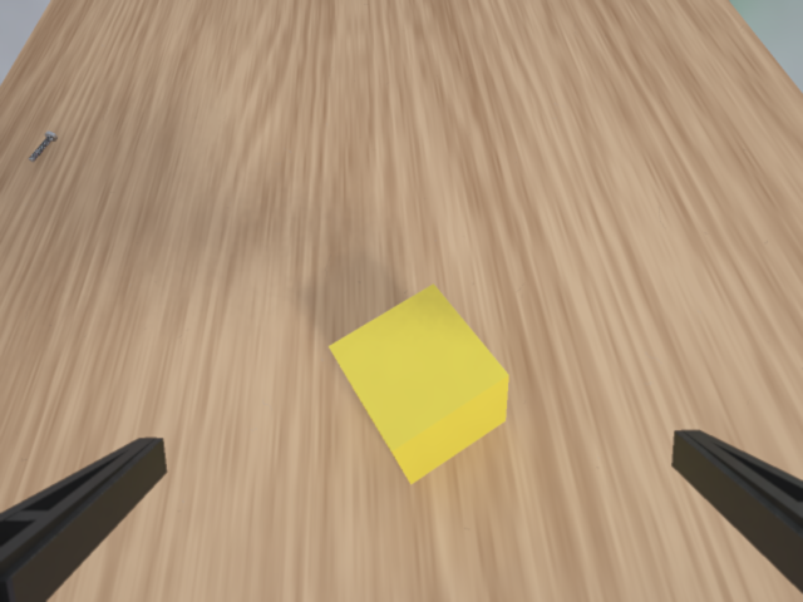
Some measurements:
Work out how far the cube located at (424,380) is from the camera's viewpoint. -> about 6.9 inches
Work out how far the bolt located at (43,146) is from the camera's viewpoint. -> about 14.1 inches
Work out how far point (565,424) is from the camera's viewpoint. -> about 8.2 inches
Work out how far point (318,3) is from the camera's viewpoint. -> about 16.4 inches
